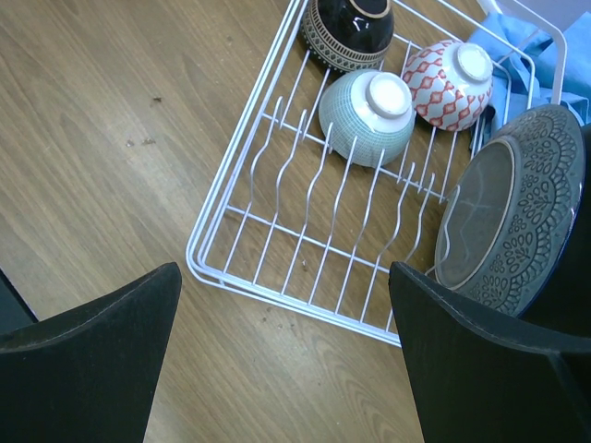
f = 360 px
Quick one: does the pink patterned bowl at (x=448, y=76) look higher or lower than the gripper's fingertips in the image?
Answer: The pink patterned bowl at (x=448, y=76) is higher in the image.
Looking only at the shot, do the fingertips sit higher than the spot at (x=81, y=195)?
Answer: No.
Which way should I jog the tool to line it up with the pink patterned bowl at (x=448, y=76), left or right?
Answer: Looks like right.
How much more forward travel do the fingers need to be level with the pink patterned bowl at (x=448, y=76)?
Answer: About 12.3 inches, forward only.
